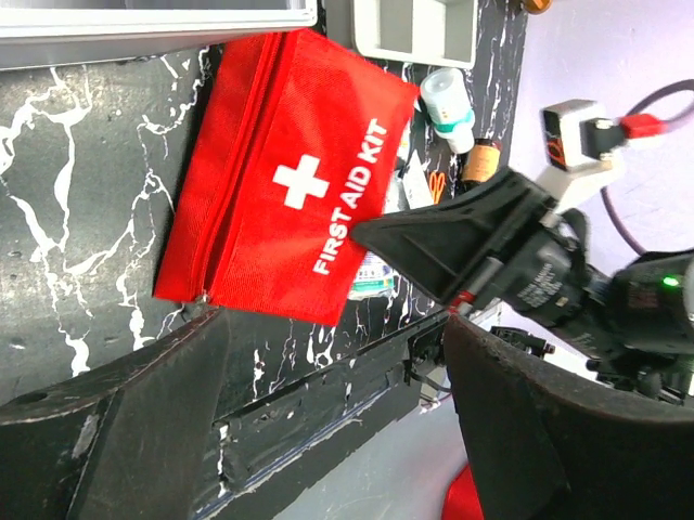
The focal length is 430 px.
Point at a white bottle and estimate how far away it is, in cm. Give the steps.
Pixel: (445, 92)
Edges: (432, 117), (470, 105)
Size in pixels = √((470 − 432)² + (117 − 105)²) = 40 px
True size ≈ 4.2 cm
Distance = focal length × true size / size in pixels = 430 × 4.2 / 40 = 45.1 cm
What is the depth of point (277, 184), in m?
0.27
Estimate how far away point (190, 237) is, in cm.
24.9
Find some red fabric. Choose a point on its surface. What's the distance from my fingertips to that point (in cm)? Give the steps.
Where the fingertips would meet: pixel (333, 317), depth ≈ 14.9 cm
Red fabric: pixel (295, 102), depth ≈ 25.6 cm
Ahead = object depth − fingertip depth = 25.6 − 14.9 = 10.7 cm
Right of the fingertips ≈ -2.5 cm
Down from the fingertips ≈ -11.6 cm
Straight-line distance = √(ahead² + right² + down²) = √(10.7² + (-2.5)² + (-11.6)²) = 16.0 cm
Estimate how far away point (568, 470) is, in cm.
6.7
